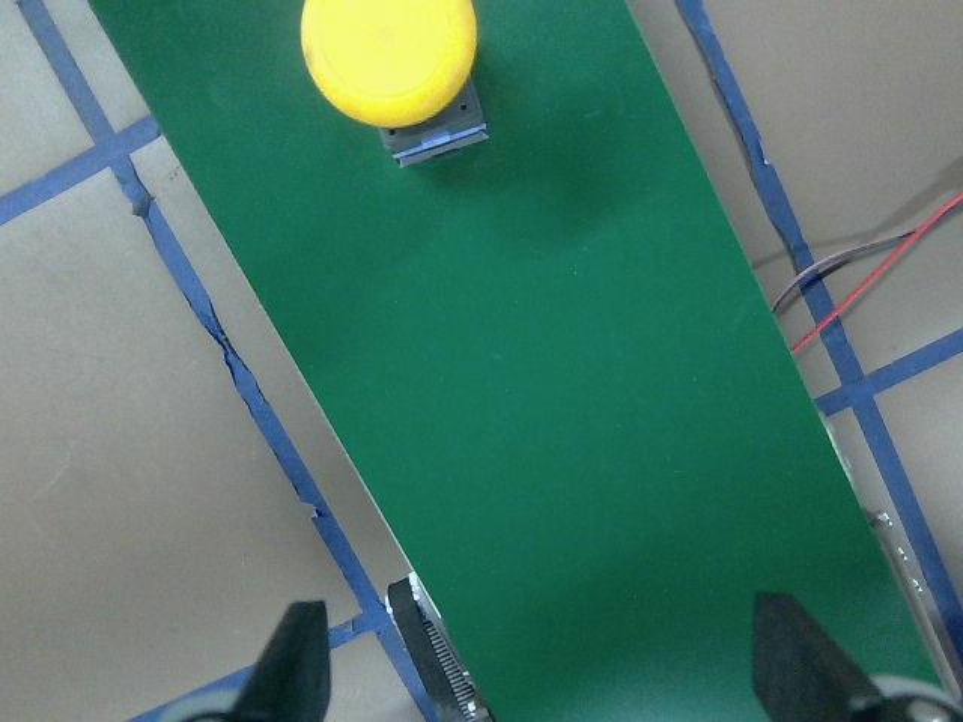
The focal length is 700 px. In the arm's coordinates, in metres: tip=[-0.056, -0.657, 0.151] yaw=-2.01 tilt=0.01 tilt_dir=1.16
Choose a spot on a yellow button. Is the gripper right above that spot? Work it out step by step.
Yellow button: pixel (388, 57)
Going straight down, the gripper lands at: (522, 502)
Gap right in the image ≈ -0.030 m
Gap up in the image ≈ 0.125 m
Image right, in the arm's axes = (cos(yaw), sin(yaw)) = (cos(-2.01), sin(-2.01)) = (-0.425, -0.905)
Image up, in the arm's axes = (-sin(yaw), cos(yaw)) = (0.905, -0.425)
Move = gap right × image right + gap up × image up = -0.030 × (-0.425, -0.905) + 0.125 × (0.905, -0.425) = (0.126, -0.026) m
Goal = tip + move = (-0.056, -0.657) + (0.126, -0.026) = (0.070, -0.683) m
Distance to move = √(0.126² + (-0.026)²) = 0.129 m
Lined up (within 0.02 m)? 0.129 ≥ 0.02, so no
